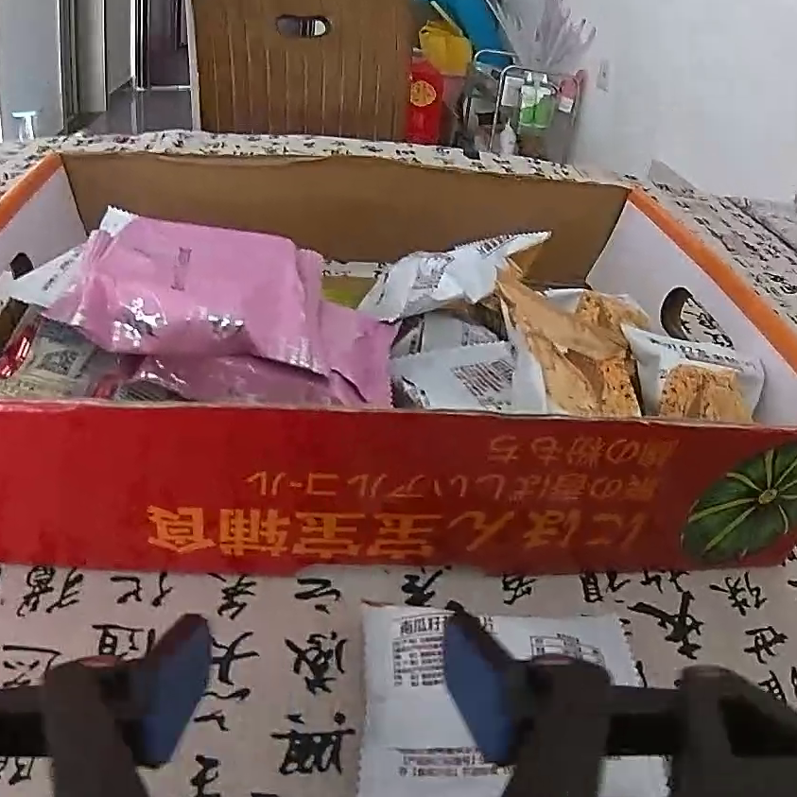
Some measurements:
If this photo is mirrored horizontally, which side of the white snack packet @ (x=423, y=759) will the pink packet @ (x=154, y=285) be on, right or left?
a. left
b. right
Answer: b. right
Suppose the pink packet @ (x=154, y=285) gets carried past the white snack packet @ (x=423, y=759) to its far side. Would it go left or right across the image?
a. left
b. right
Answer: b. right
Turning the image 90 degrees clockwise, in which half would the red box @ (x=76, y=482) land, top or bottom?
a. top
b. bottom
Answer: a. top
